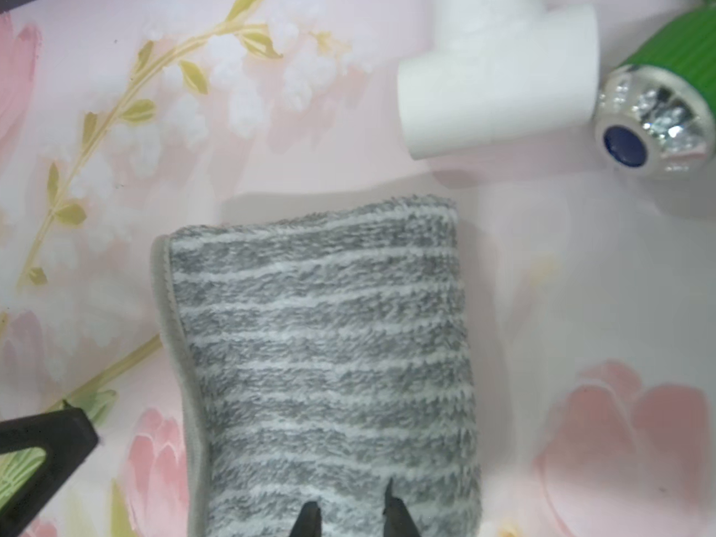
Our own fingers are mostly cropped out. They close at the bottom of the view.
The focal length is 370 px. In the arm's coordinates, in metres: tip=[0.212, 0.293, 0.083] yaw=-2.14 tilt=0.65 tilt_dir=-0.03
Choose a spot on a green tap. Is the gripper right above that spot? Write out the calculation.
Green tap: at (707, 73)
Spot straight below the gripper: (390, 475)
Offset right in the picture ≈ 0.089 m
Offset up in the picture ≈ 0.109 m
Picture right, in the arm's axes = (cos(yaw), sin(yaw)) = (cos(-2.14), sin(-2.14)) = (-0.539, -0.842)
Picture up, in the arm's axes = (-sin(yaw), cos(yaw)) = (0.842, -0.539)
Move = offset right × picture right + offset up × picture up = 0.089 × (-0.539, -0.842) + 0.109 × (0.842, -0.539) = (0.044, -0.134) m
Goal = tip + move = (0.212, 0.293) + (0.044, -0.134) = (0.256, 0.159) m
Length of the move = √(0.044² + (-0.134)²) = 0.141 m
Lined up (within 0.02 m)? 0.141 ≥ 0.02, so no
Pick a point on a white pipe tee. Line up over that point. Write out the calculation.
White pipe tee: at (495, 83)
Spot straight below the gripper: (390, 475)
Offset right in the picture ≈ 0.037 m
Offset up in the picture ≈ 0.121 m
Picture right, in the arm's axes = (cos(yaw), sin(yaw)) = (cos(-2.14), sin(-2.14)) = (-0.539, -0.842)
Picture up, in the arm's axes = (-sin(yaw), cos(yaw)) = (0.842, -0.539)
Move = offset right × picture right + offset up × picture up = 0.037 × (-0.539, -0.842) + 0.121 × (0.842, -0.539) = (0.082, -0.096) m
Goal = tip + move = (0.212, 0.293) + (0.082, -0.096) = (0.294, 0.197) m
Length of the move = √(0.082² + (-0.096)²) = 0.126 m
Lined up before the move (within 0.02 m)? 0.126 ≥ 0.02, so no
